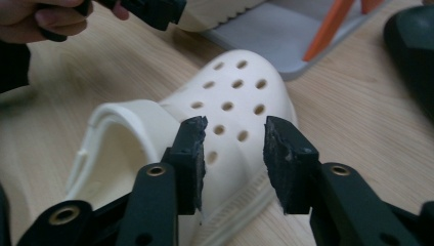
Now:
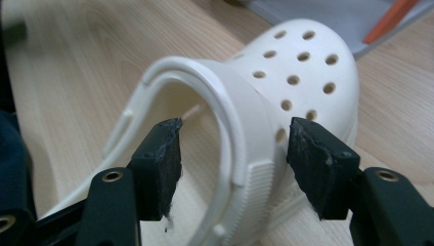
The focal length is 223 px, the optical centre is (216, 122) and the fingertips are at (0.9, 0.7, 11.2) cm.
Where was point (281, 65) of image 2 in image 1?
[218, 93]
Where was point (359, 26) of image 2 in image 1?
[299, 45]
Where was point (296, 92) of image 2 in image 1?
[229, 117]
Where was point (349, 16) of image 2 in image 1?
[291, 38]
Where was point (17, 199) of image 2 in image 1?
out of view
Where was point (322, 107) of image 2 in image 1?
[252, 127]
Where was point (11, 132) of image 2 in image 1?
out of view
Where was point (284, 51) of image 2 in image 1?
[221, 81]
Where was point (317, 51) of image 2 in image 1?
[249, 78]
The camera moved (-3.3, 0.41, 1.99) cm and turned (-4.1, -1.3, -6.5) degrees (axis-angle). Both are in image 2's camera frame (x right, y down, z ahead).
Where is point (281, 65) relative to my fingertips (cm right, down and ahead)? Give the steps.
Match in image 1: (218, 93)
Lens distortion: small
With the camera's turn undone = (218, 93) rotated by (4.1, 1.3, 6.5) degrees = (227, 77)
Parallax in x = 227 - 281 = -54 px
Pixels from centre = 227 - 216 = 11 px
Depth = (focal length · move right - pixels from centre · move ahead) / parallax = (223 · (-3.3) - 11 · 1.99) / (-54) = (-735.9 - 21.89) / (-54) = -757.79 / (-54) = 14.0 cm
Right of the camera = (x - centre x) · depth / focal length = (281 - 216) · 14.0 / 223 = 4.1 cm
Down from the camera = (y - centre y) · depth / focal length = (65 - 122) · 14.0 / 223 = -3.6 cm
Offset = (right, down, depth) - fingertips = (4.1, -3.6, 14.0) - (0.9, 0.7, 11.2) = (3.2, -4.3, 2.8) cm
If I closed now, would that point be between the fingertips? no
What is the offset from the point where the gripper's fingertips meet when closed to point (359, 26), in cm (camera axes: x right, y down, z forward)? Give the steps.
Match in image 1: (299, 45)
Lens distortion: small
With the camera's turn undone = (299, 45) rotated by (4.1, 1.3, 6.5) degrees = (317, 37)
Parallax in x = 317 - 359 = -42 px
Pixels from centre = 317 - 216 = 101 px
Depth = (focal length · move right - pixels from centre · move ahead) / parallax = (223 · (-3.3) - 101 · 1.99) / (-42) = (-735.9 - 200.99) / (-42) = -936.89 / (-42) = 22.3 cm
Right of the camera ≈ 14.5 cm
Down from the camera ≈ -9.8 cm
Offset = (right, down, depth) - fingertips = (14.5, -9.8, 22.3) - (0.9, 0.7, 11.2) = (13.6, -10.5, 11.1) cm
If I closed now, would that point be between the fingertips? no
